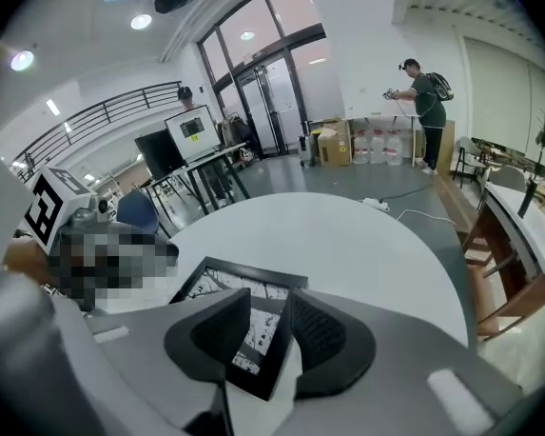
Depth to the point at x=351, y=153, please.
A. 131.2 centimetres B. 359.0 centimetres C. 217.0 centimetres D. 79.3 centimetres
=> C
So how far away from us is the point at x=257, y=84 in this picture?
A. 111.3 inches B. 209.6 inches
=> A
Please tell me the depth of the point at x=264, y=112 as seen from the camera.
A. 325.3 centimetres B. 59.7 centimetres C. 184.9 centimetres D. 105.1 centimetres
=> A
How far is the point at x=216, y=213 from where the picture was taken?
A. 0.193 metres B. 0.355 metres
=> B
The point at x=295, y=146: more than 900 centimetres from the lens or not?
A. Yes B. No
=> B
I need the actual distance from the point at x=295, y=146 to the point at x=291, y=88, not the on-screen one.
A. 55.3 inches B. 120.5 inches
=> A
